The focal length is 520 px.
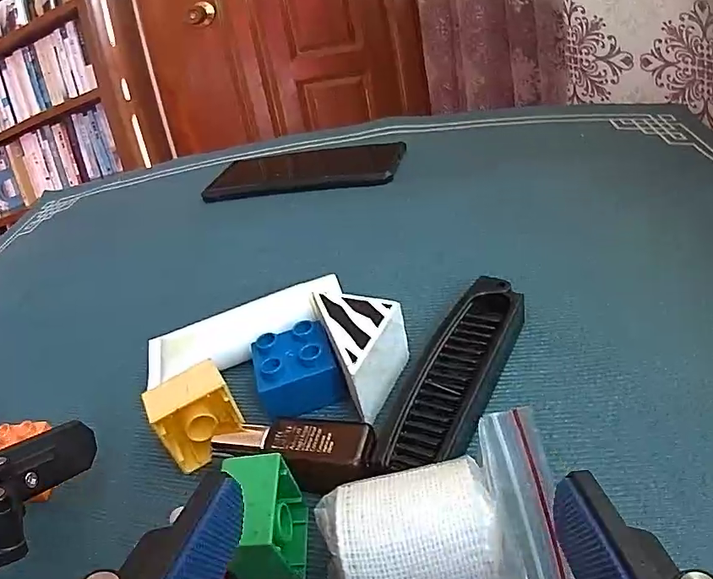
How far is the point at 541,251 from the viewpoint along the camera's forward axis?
0.869 ft

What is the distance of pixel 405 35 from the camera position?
3.963 ft

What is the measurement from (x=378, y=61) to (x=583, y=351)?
1.217m

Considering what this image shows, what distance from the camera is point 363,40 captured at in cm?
122.3

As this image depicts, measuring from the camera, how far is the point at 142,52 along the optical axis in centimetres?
126.8

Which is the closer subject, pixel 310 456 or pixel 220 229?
pixel 310 456

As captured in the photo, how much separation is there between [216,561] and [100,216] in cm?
46.6

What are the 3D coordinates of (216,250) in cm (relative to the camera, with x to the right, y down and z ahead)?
(-9.5, -2.8, 34.3)

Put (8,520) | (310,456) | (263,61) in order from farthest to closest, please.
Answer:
(263,61)
(310,456)
(8,520)

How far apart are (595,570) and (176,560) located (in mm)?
76

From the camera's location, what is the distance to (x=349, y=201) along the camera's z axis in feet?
1.196

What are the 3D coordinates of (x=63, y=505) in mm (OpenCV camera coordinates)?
(-127, 88, 181)

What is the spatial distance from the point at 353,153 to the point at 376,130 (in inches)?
3.03

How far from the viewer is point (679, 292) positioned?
8.44 inches

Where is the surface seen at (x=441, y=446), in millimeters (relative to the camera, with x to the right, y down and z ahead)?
(27, 50, 160)

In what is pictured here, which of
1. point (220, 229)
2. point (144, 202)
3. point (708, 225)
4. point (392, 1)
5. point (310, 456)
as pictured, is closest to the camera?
point (310, 456)

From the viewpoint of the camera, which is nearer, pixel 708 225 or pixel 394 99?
pixel 708 225

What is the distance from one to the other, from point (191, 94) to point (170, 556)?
1459mm

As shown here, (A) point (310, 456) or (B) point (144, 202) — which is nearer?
(A) point (310, 456)

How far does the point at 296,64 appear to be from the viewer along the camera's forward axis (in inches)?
49.90

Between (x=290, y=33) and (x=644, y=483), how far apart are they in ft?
4.374

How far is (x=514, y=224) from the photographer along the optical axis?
0.295 m

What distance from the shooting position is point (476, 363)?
18.4cm
